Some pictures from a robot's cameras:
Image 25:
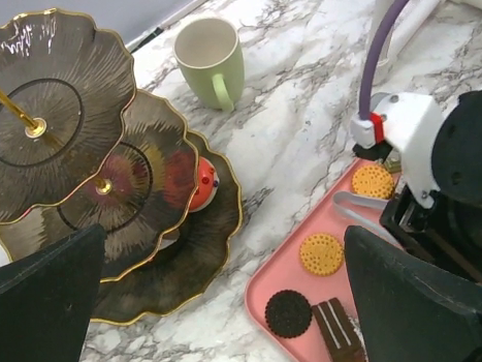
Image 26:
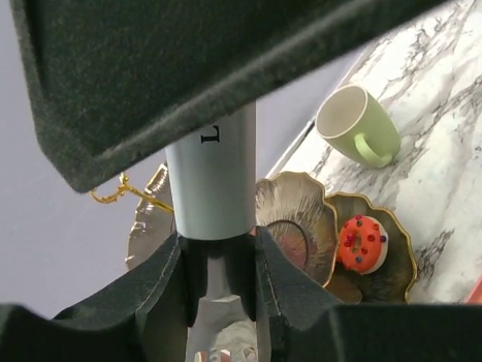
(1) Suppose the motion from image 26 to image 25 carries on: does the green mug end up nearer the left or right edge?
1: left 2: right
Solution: 1
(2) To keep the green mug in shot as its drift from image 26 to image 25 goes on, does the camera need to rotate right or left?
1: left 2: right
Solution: 1
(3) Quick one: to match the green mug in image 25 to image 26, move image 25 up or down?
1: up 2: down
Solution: 2
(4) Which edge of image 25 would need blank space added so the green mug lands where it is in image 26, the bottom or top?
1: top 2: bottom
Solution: 1
